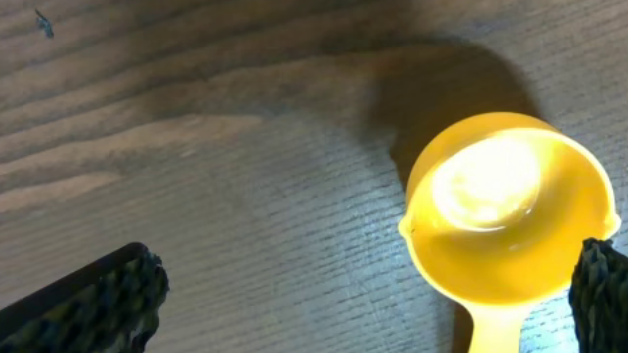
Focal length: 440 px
forward fingertip travel left to the yellow scoop seen at (510, 193) (cm)	6
required lateral move for the yellow scoop seen at (510, 193)	right
